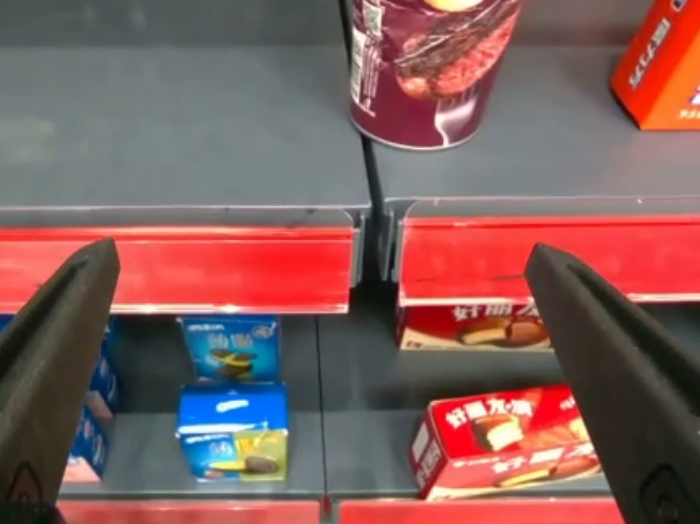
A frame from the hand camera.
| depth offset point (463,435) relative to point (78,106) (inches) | 9.0 |
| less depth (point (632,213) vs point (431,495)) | point (632,213) |
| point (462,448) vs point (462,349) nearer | point (462,448) |
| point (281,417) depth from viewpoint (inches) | 18.6 |
